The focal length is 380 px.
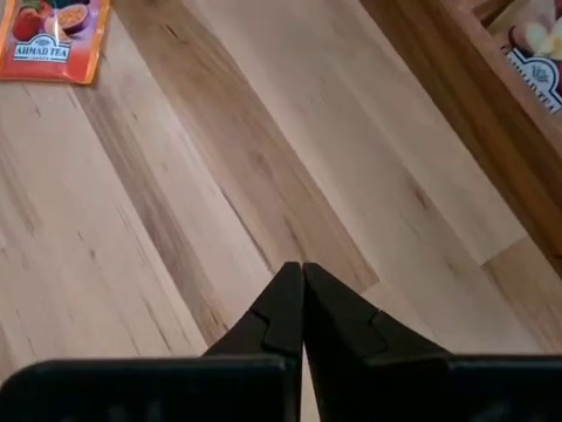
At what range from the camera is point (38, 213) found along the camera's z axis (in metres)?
0.20

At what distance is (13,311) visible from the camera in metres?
0.19

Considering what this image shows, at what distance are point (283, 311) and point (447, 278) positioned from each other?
0.452 ft

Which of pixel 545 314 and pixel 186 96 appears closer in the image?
pixel 545 314

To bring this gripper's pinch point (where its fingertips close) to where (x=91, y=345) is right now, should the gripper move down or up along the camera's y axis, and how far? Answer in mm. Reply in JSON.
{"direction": "down", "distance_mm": 48}

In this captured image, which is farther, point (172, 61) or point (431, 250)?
point (172, 61)

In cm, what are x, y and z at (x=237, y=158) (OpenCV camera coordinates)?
(-2.4, -2.8, 20.5)

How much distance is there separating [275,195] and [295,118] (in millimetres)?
44

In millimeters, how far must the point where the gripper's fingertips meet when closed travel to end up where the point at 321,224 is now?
88

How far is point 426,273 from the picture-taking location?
187 mm

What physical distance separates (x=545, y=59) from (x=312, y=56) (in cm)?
11.0

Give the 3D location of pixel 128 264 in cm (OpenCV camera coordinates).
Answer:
(-7.9, 2.8, 19.5)

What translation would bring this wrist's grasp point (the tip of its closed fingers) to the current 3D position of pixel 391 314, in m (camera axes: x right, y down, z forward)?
(0.046, 0.030, 0.075)

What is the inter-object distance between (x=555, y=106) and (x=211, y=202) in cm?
15.9

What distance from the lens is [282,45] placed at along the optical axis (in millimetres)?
219

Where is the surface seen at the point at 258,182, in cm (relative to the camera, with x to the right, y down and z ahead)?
(-1.2, -1.5, 20.2)

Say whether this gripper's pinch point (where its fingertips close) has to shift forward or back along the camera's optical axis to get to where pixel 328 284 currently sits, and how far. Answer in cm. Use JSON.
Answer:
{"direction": "back", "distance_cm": 2.0}

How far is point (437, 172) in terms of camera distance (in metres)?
0.20

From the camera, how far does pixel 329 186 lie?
199 millimetres

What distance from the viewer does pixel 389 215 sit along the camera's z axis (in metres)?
0.20

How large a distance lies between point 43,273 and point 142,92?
113 millimetres

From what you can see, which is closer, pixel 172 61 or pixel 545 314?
pixel 545 314

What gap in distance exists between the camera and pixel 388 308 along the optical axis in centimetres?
18.5

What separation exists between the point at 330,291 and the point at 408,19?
0.547 feet

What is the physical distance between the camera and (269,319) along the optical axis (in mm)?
71
